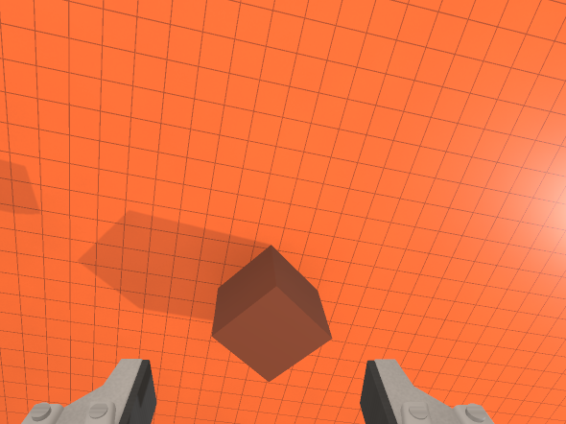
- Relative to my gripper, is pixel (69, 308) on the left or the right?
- Left.
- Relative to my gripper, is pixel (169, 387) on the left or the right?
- Left.
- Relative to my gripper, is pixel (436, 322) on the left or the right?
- Right.
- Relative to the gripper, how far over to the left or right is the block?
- Right by 0.5 centimetres.
